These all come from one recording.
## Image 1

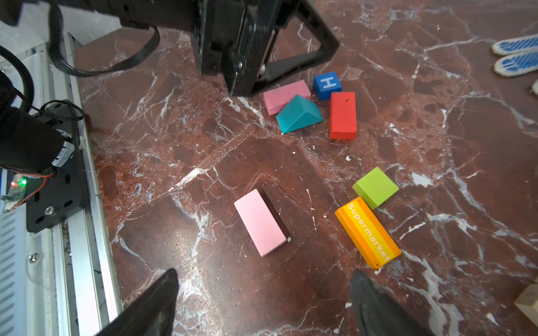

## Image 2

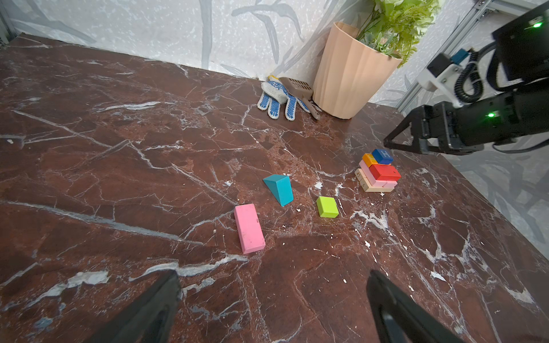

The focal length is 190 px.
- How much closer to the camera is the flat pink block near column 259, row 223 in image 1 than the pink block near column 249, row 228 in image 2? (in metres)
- 0.066 m
